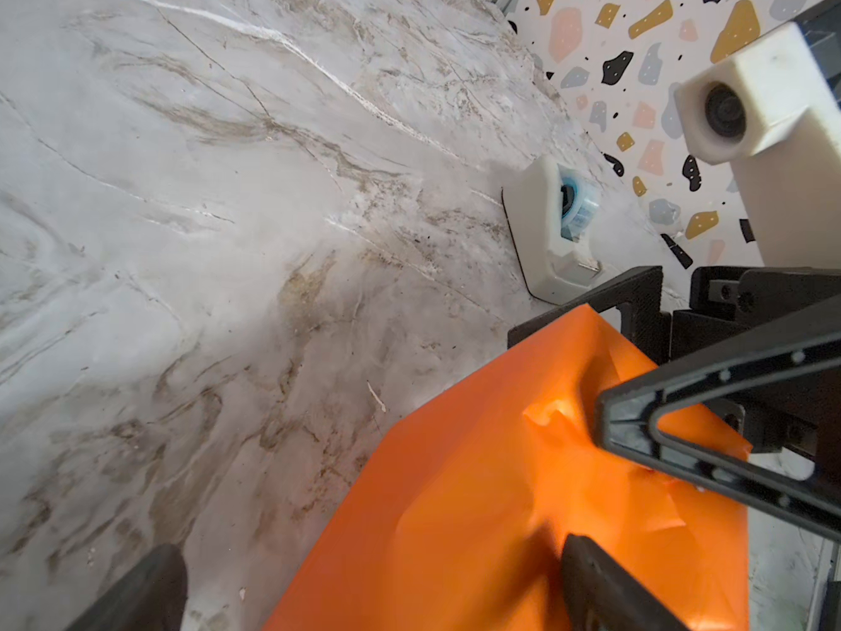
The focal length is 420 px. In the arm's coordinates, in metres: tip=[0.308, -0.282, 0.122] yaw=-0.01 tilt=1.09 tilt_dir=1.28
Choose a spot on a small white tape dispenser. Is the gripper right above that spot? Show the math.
Small white tape dispenser: at (557, 223)
Going straight down, the gripper lands at: (258, 581)
Gap right in the picture: about 0.204 m
Gap up in the picture: about 0.240 m
Picture right, in the arm's axes = (cos(yaw), sin(yaw)) = (cos(-0.01), sin(-0.01)) = (1.000, -0.010)
Picture up, in the arm's axes = (-sin(yaw), cos(yaw)) = (0.010, 1.000)
Move = gap right * picture right + gap up * picture up = 0.204 * (1.000, -0.010) + 0.240 * (0.010, 1.000) = (0.206, 0.238) m
Target = tip + move = (0.308, -0.282) + (0.206, 0.238) = (0.514, -0.044) m
Length of the move = sqrt(0.206^2 + 0.238^2) = 0.315 m
Lined up (within 0.02 m)? 0.315 >= 0.02, so no
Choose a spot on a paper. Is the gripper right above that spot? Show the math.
Paper: at (466, 551)
Going straight down, the gripper lands at: (258, 581)
Gap right in the picture: about 0.018 m
Gap up in the picture: about 0.002 m
Picture right, in the arm's axes = (cos(yaw), sin(yaw)) = (cos(-0.01), sin(-0.01)) = (1.000, -0.010)
Picture up, in the arm's axes = (-sin(yaw), cos(yaw)) = (0.010, 1.000)
Move = gap right * picture right + gap up * picture up = 0.018 * (1.000, -0.010) + 0.002 * (0.010, 1.000) = (0.018, 0.002) m
Target = tip + move = (0.308, -0.282) + (0.018, 0.002) = (0.326, -0.280) m
Length of the move = sqrt(0.018^2 + 0.002^2) = 0.018 m
Lined up (within 0.02 m)? 0.018 < 0.02, so yes
